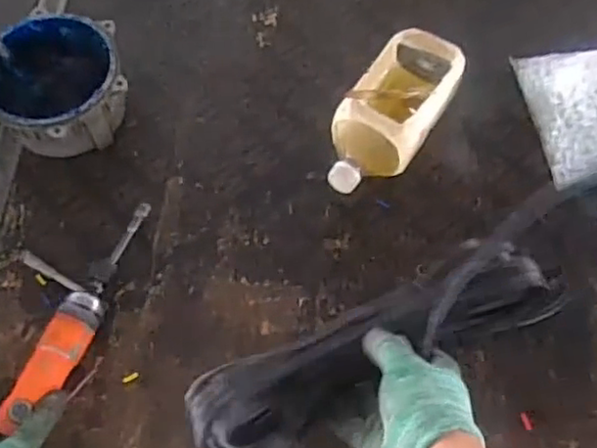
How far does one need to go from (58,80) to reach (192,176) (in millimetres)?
197

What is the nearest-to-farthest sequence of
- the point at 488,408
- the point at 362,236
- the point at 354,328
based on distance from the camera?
the point at 354,328 → the point at 488,408 → the point at 362,236

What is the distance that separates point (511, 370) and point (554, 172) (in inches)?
9.49

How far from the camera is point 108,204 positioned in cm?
69.7

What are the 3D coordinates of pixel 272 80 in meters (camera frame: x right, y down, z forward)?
(-0.032, -0.178, 0.798)

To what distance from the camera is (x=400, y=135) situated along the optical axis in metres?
0.666

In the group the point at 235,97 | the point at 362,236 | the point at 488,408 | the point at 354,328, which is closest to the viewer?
the point at 354,328

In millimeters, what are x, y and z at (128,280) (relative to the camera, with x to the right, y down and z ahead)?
(-174, 58, 653)

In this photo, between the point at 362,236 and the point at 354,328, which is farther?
the point at 362,236

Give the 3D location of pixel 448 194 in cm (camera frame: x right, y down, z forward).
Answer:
(16.8, -3.3, 72.5)

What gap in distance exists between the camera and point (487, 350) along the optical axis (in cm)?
63.2

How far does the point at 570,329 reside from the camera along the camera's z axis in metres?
0.645

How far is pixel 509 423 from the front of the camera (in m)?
0.593

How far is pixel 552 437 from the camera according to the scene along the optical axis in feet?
1.934

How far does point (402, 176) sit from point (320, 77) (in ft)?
0.559

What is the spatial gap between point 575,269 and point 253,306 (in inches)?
13.35

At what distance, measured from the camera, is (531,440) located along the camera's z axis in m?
0.584

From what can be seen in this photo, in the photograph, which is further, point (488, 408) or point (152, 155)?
point (152, 155)

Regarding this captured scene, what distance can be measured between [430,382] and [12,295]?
0.428 meters

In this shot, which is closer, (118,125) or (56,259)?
(56,259)

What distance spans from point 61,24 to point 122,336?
14.41 inches

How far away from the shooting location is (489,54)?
822 mm

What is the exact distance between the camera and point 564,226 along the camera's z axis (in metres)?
0.691
